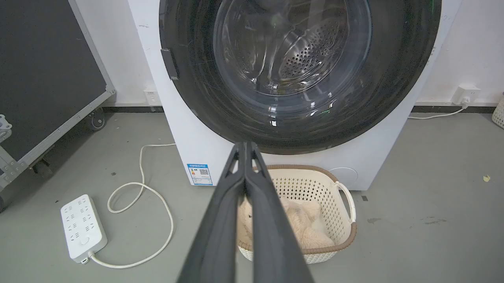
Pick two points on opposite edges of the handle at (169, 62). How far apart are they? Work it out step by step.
True size: about 6.1 cm
Endpoints: (164, 48), (176, 79)
Apparent size = sqrt((176 - 164)^2 + (79 - 48)^2) = 33 px
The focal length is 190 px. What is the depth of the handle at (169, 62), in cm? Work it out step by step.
Depth = focal length * true size / apparent size = 190 * 6.1 / 33 = 35.1 cm
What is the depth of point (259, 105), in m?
0.490
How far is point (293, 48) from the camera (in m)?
0.419
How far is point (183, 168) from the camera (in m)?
0.796
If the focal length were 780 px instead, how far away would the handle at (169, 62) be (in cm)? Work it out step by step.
Depth = focal length * true size / apparent size = 780 * 6.1 / 33 = 144.2 cm
